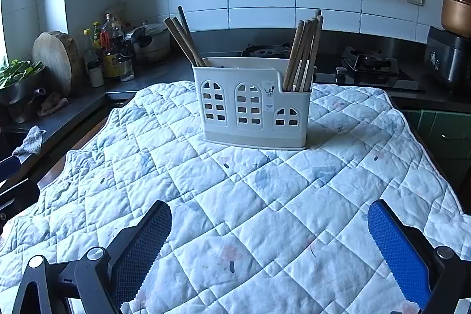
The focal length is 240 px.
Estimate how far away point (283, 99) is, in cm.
37.9
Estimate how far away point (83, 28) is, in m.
0.83
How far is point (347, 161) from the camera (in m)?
0.40
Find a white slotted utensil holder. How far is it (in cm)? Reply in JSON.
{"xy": [245, 108], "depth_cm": 39.8}
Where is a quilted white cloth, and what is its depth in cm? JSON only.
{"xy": [269, 262], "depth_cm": 24.3}
